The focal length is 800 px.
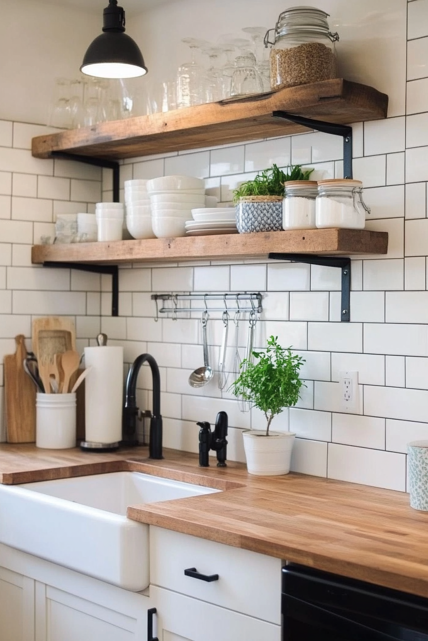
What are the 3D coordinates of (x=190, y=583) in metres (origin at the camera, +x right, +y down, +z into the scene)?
(-0.06, 0.63, 1.91)

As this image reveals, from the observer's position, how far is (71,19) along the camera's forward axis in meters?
3.17

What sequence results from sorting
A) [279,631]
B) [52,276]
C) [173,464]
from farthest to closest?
1. [52,276]
2. [173,464]
3. [279,631]

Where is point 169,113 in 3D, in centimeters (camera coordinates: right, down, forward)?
(-14, -66, 257)

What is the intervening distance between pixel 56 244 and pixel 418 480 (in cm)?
168

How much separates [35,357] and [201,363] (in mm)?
674

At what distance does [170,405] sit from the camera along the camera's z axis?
2988mm

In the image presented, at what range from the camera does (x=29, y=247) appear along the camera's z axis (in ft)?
10.2

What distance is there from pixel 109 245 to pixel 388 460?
1214mm

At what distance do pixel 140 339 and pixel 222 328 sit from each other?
47cm

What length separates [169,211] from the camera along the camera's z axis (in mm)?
2619

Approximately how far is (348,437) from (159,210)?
3.12 ft

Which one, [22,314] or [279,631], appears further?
[22,314]

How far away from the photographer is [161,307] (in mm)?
3031

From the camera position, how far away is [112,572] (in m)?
2.02

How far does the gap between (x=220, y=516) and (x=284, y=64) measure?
125 cm

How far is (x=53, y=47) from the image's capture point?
314 cm

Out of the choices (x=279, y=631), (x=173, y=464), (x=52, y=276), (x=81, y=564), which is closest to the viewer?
(x=279, y=631)

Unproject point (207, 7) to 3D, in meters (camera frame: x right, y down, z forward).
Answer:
(-0.02, -1.11, 2.83)

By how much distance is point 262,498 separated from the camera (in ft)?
7.04

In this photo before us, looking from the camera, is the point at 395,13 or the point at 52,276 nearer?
the point at 395,13

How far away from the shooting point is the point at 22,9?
119 inches
